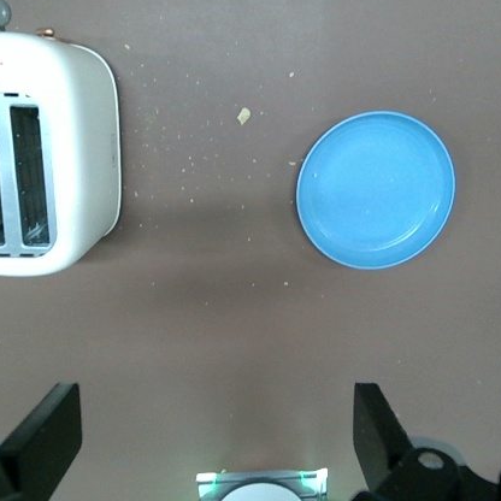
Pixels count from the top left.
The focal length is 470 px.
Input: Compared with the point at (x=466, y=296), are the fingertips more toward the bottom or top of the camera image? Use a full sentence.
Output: The fingertips are closer to the bottom edge than the point at (x=466, y=296).
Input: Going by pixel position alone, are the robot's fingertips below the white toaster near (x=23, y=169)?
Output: Yes.
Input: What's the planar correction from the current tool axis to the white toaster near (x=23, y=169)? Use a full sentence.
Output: It's 8.0 inches to the left and 3.3 inches up in the gripper's frame.
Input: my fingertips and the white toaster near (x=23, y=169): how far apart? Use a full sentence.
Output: The Euclidean distance from the gripper fingertips to the white toaster near (x=23, y=169) is 14.1 inches.
